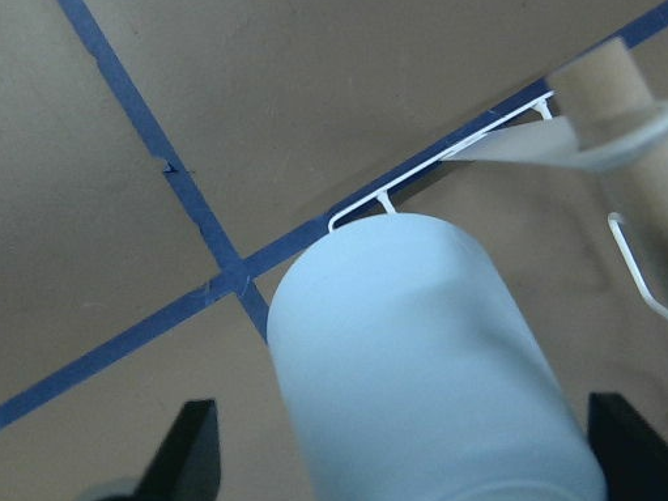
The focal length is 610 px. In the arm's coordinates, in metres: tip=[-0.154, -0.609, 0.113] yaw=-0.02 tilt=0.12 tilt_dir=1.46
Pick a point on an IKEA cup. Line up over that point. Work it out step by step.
IKEA cup: at (429, 387)
Going straight down, the gripper lands at: (399, 411)
Offset right in the picture ≈ 0.005 m
Offset up in the picture ≈ 0.017 m
Picture right, in the arm's axes = (cos(yaw), sin(yaw)) = (cos(-0.02), sin(-0.02)) = (1.000, -0.020)
Picture up, in the arm's axes = (-sin(yaw), cos(yaw)) = (0.020, 1.000)
Move = offset right × picture right + offset up × picture up = 0.005 × (1.000, -0.020) + 0.017 × (0.020, 1.000) = (0.005, 0.017) m
Goal = tip + move = (-0.154, -0.609) + (0.005, 0.017) = (-0.149, -0.592) m
Length of the move = √(0.005² + 0.017²) = 0.018 m
Already lined up (within 0.02 m)? 0.018 < 0.02, so yes
